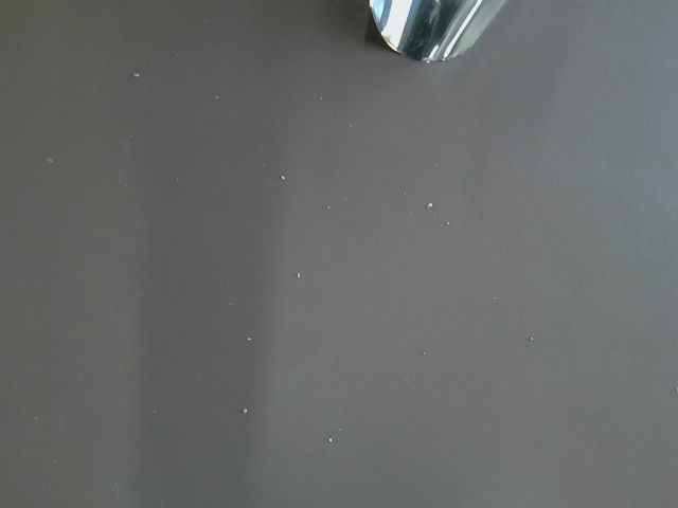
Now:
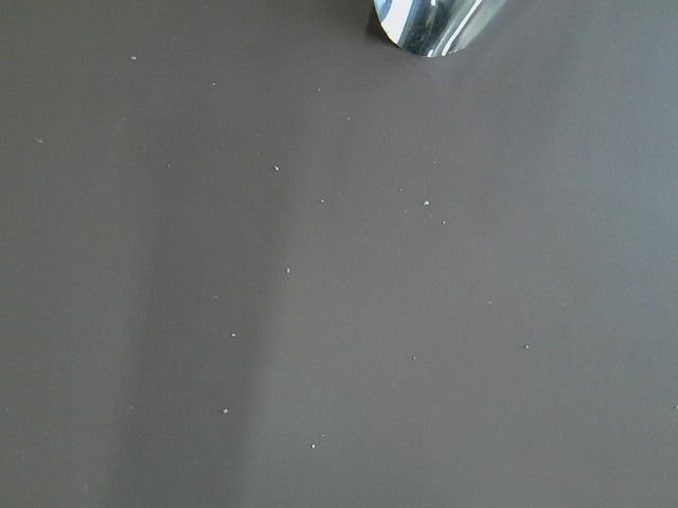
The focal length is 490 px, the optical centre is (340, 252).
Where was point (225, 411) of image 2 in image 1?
[244, 410]
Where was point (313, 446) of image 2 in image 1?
[330, 439]
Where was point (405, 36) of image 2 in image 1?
[404, 42]
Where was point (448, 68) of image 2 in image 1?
[448, 72]
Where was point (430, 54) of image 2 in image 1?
[430, 59]
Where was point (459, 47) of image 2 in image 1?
[459, 51]
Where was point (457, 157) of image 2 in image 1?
[458, 159]
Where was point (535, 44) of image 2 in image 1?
[532, 44]
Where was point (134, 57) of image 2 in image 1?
[137, 74]
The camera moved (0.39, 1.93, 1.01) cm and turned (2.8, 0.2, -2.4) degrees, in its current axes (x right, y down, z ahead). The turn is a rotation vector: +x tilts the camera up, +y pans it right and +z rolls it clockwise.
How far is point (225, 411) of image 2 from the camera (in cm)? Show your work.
Match in image 1: (244, 410)
Lens distortion: small
Corrected for the turn = (244, 410) rotated by (-2.8, -0.2, 2.4) degrees = (233, 433)
Shift in y = 433 − 411 = 22 px
Pixels from centre = 433 − 252 = 181 px
Depth = (focal length × move down − pixels from centre × move ahead) ÷ shift = (490 × 1.93 − 181 × 1.01) ÷ 22 = (945.7 − 182.81) ÷ 22 = 762.89 ÷ 22 = 34.7 cm
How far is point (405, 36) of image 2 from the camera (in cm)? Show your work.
Match in image 1: (404, 42)
Lens distortion: small
Corrected for the turn = (404, 42) rotated by (-2.8, -0.2, 2.4) degrees = (409, 73)
Shift in y = 73 − 36 = 37 px
Pixels from centre = 73 − 252 = -179 px
Depth = (focal length × move down − pixels from centre × move ahead) ÷ shift = (490 × 1.93 − (-179) × 1.01) ÷ 37 = (945.7 − (-180.79)) ÷ 37 = 1126.49 ÷ 37 = 30.4 cm
